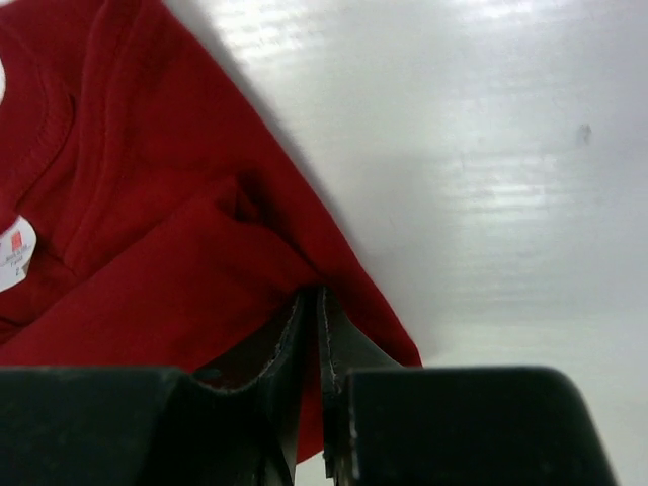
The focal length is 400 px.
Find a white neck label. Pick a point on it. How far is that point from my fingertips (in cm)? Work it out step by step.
Where the fingertips would meet: pixel (311, 297), depth ≈ 14.9 cm
White neck label: pixel (10, 253), depth ≈ 15.8 cm
Ahead = object depth - fingertip depth = 15.8 - 14.9 = 0.9 cm
Right of the fingertips ≈ -12.0 cm
Down from the fingertips ≈ -1.6 cm
Distance = √(ahead² + right² + down²) = √(0.9² + (-12.0)² + (-1.6)²) = 12.1 cm
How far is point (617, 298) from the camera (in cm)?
13.5
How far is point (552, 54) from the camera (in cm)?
10.8
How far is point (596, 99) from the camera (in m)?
0.111
